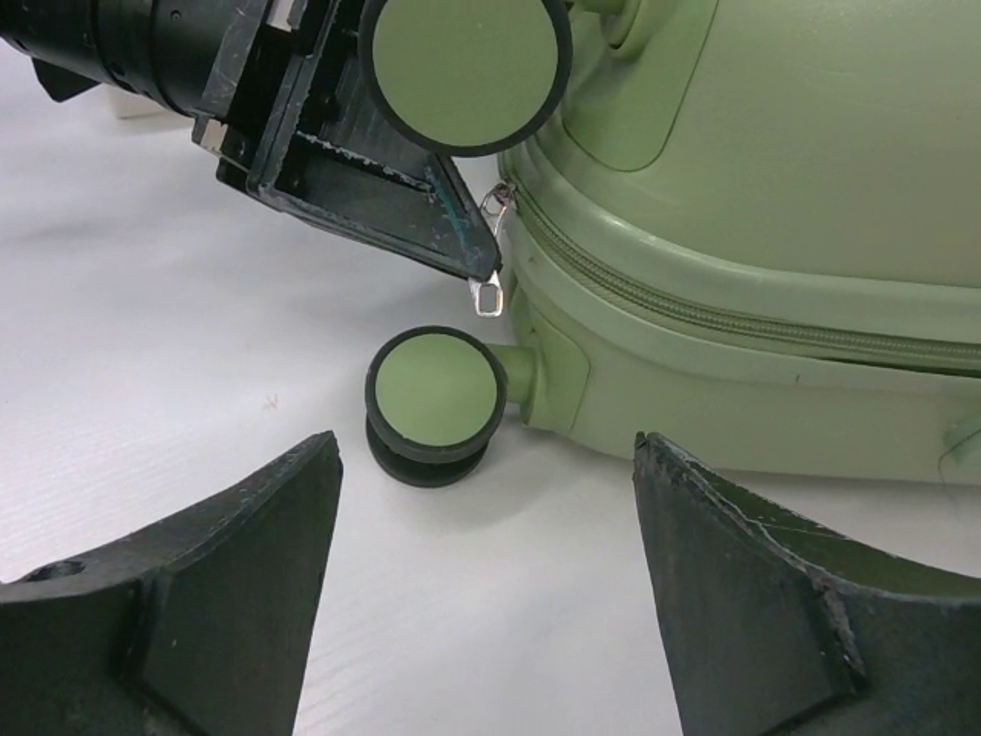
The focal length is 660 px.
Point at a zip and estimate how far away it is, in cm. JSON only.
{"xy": [826, 344], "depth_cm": 20.5}
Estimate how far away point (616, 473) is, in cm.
30.4
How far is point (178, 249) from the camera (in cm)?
36.1
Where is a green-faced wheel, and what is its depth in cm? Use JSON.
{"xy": [439, 382], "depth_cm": 25.3}
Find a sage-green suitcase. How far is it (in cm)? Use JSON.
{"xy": [822, 229], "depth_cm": 18.3}
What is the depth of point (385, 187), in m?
0.23
